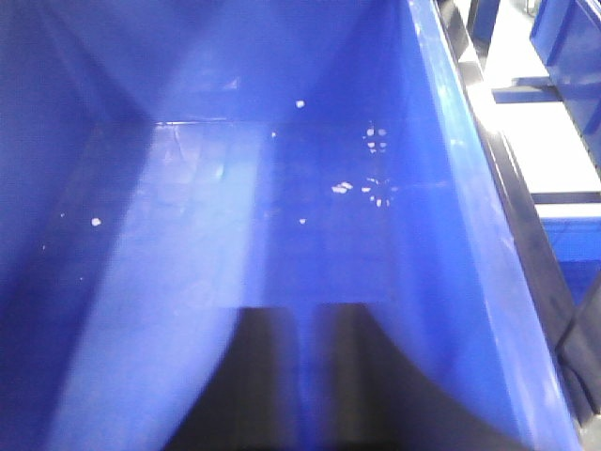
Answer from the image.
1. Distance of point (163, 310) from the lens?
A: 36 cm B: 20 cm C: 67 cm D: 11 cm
A
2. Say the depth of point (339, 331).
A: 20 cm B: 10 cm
B
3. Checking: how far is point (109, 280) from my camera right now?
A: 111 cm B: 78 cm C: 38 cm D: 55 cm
C
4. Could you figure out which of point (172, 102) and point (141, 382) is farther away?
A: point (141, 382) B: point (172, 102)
B
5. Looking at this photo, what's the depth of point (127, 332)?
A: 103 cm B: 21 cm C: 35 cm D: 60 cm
C
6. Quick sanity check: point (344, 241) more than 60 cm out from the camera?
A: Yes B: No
B
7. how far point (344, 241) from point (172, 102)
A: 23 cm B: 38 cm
A
